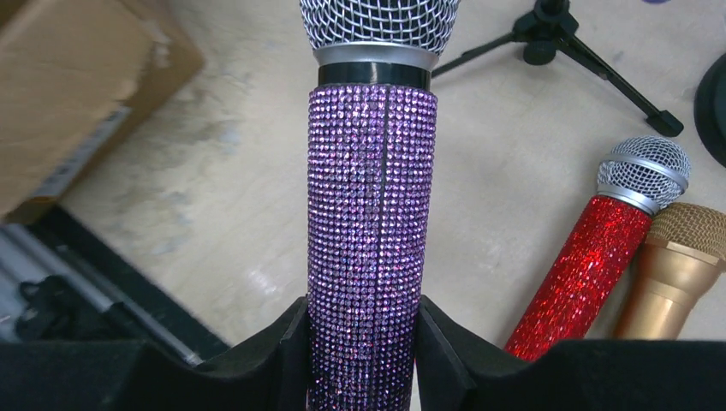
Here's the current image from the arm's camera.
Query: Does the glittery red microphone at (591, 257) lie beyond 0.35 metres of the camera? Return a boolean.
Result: False
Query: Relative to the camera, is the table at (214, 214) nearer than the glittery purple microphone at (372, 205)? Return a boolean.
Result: False
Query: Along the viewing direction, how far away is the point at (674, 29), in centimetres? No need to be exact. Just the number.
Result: 28
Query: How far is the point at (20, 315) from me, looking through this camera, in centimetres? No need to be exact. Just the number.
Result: 35
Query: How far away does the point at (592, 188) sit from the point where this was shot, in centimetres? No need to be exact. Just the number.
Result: 28
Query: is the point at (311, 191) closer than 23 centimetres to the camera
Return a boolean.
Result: True
